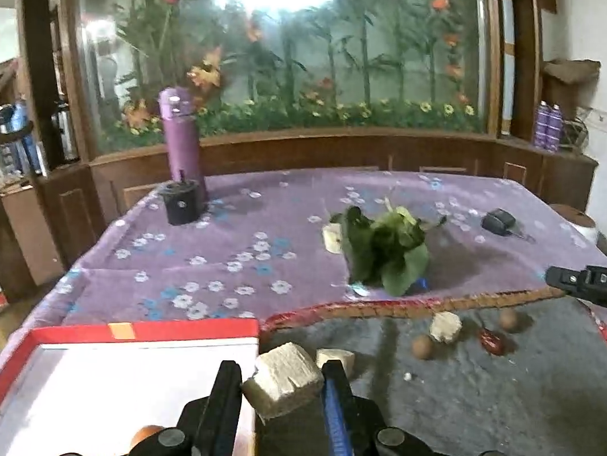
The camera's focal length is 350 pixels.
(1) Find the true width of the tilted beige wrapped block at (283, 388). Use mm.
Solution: ~25 mm
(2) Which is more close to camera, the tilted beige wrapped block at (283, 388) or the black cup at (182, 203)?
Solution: the tilted beige wrapped block
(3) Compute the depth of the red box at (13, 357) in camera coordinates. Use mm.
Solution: ~280 mm
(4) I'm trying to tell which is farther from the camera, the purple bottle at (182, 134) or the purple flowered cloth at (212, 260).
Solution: the purple bottle
